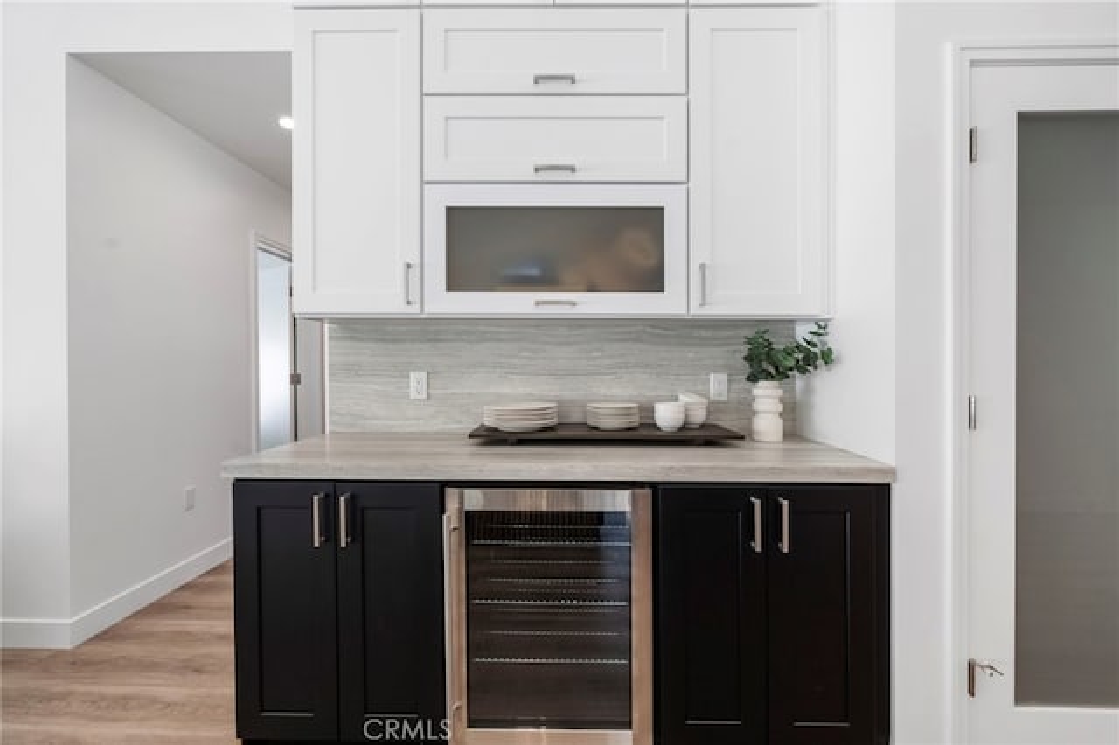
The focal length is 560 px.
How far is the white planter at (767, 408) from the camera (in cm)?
205.0
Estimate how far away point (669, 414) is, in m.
1.966
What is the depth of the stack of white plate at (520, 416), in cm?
196.8
